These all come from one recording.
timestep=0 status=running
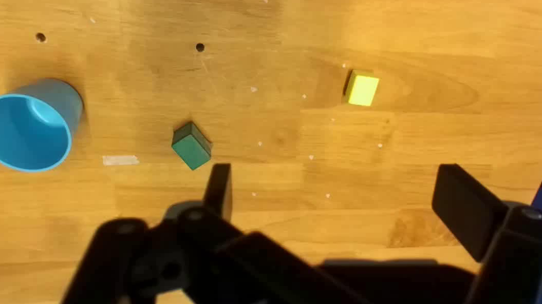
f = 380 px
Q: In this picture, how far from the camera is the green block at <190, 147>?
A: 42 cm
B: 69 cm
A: A
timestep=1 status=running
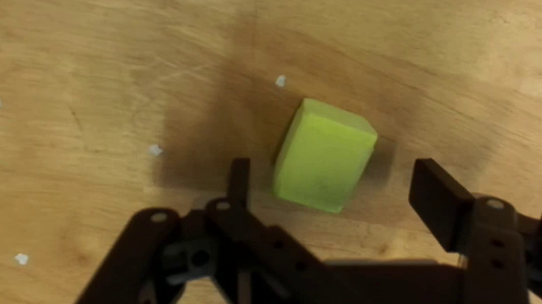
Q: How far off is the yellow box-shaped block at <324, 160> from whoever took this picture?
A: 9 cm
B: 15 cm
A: B
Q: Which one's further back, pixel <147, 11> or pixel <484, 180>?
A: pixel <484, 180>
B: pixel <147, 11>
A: A
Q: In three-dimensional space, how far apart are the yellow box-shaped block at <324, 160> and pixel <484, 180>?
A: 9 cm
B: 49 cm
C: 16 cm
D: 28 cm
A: A
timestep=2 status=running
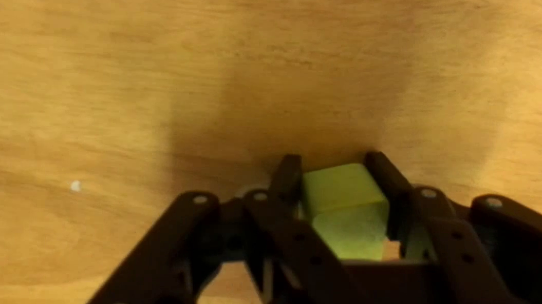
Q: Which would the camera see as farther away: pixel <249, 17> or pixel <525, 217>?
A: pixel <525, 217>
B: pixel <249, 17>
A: B
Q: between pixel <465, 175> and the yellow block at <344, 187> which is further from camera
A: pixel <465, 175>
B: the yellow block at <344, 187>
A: A
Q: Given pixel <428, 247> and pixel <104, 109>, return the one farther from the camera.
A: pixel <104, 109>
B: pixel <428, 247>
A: A
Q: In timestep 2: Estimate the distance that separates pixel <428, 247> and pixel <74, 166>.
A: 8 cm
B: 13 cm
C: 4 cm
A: B
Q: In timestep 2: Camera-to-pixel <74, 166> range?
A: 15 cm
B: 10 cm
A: A
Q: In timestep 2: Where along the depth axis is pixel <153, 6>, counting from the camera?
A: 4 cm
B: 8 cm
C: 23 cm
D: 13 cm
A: D
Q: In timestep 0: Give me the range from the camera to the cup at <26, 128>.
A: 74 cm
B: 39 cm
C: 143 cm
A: B
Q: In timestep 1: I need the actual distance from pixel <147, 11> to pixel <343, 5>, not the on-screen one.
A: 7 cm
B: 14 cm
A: A
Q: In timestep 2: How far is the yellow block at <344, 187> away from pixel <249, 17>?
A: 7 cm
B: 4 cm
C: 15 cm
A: A
